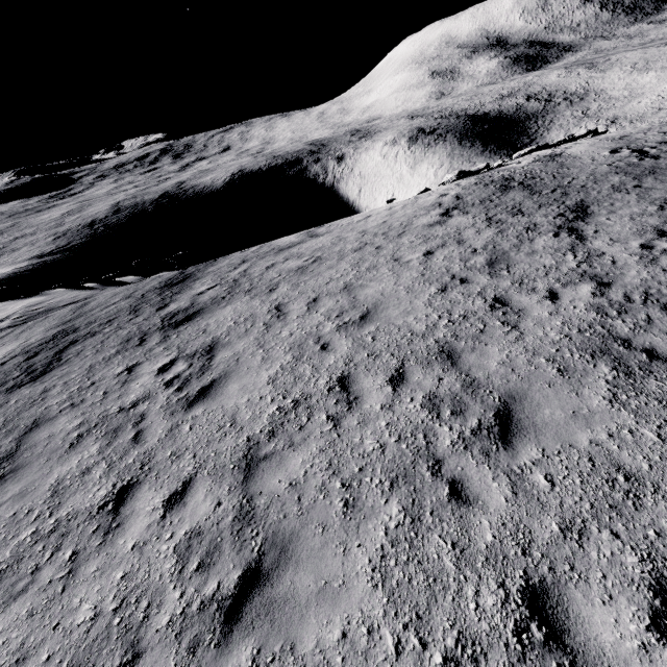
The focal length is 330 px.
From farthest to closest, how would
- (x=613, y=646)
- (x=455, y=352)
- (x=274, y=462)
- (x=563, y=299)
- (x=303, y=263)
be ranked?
(x=303, y=263) → (x=563, y=299) → (x=455, y=352) → (x=274, y=462) → (x=613, y=646)

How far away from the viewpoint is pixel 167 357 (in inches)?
343

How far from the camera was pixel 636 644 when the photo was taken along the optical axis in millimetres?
2895

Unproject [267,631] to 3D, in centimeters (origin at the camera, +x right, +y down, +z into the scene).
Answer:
(-70, 315, 353)

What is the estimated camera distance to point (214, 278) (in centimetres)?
1312

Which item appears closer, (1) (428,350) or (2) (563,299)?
(1) (428,350)

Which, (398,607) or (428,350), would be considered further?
(428,350)

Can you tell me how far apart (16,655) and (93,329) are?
9590mm

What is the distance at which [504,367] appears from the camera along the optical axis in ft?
19.3

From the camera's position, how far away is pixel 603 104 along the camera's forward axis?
2894 inches

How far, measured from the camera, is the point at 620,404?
4805 mm

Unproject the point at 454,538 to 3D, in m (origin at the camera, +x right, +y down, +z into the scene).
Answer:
(1.41, 2.37, 3.86)

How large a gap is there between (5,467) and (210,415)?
13.6 ft

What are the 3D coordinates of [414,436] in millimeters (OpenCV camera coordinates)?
(1240, 1576, 5121)

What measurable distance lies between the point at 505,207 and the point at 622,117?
81888 millimetres

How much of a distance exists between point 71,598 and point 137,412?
11.3 feet

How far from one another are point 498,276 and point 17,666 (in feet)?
34.3

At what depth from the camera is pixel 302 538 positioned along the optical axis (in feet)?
13.9

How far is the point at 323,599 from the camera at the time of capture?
3.65 m

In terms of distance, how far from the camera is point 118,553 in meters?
4.59

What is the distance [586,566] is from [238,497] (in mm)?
4253

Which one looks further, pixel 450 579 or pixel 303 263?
pixel 303 263

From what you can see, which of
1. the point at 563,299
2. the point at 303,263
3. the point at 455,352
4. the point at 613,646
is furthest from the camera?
the point at 303,263
